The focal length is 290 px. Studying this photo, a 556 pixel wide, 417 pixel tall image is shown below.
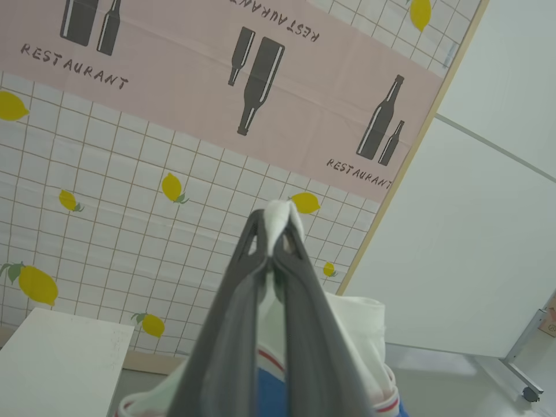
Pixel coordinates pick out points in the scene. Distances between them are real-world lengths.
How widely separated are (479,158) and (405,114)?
1.633ft

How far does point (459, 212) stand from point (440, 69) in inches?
22.66

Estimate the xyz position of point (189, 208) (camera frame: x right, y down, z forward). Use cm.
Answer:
(-18.5, -0.1, 57.8)

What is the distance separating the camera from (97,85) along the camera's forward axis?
1.493 feet

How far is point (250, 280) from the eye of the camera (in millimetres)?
74

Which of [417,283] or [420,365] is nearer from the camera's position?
[417,283]

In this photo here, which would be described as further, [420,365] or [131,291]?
[420,365]

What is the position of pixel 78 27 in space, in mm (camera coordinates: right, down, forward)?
(-326, -297, 417)

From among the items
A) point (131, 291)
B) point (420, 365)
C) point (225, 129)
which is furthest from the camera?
point (420, 365)

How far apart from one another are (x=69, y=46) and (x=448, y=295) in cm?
138.0

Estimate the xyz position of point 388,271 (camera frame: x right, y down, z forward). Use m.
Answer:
(0.383, 0.218, 1.016)

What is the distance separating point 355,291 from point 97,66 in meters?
0.947

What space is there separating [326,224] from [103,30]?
57.6 centimetres

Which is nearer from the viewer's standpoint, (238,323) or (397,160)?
(238,323)

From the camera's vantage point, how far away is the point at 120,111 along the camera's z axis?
1.572 ft

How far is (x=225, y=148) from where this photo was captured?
55.2cm

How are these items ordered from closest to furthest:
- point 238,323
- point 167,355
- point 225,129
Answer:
1. point 238,323
2. point 225,129
3. point 167,355

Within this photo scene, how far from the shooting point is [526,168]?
1014 millimetres

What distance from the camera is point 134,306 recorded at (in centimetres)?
63.1

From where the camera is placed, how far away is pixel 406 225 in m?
0.965

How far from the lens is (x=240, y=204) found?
60.3 cm

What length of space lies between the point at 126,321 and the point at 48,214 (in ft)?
0.978

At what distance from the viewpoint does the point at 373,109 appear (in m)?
0.603
